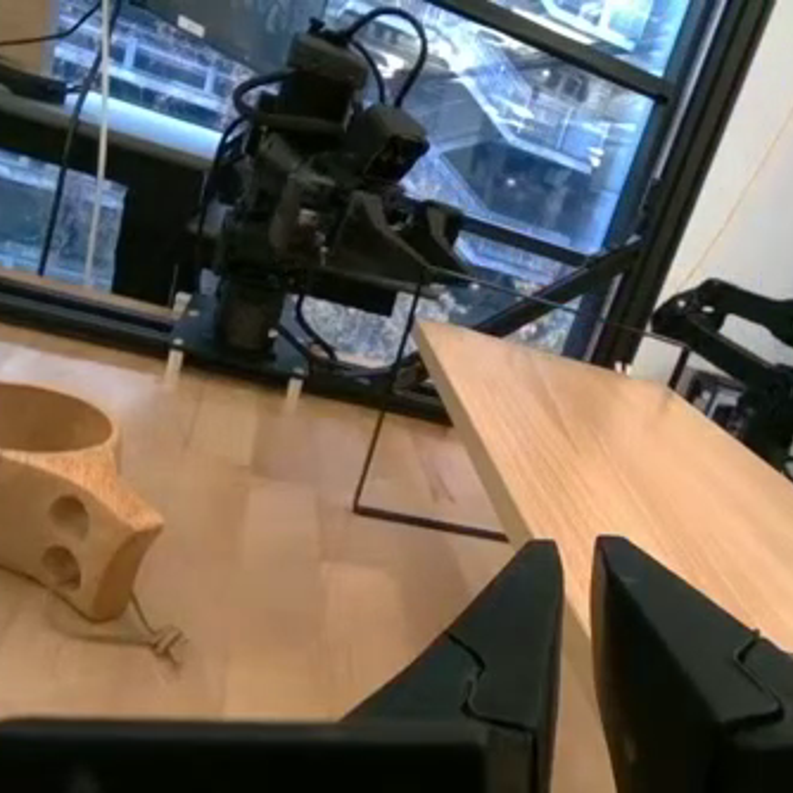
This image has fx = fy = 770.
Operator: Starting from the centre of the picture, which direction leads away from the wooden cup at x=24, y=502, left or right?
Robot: right
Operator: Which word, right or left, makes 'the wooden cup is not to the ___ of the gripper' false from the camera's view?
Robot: left
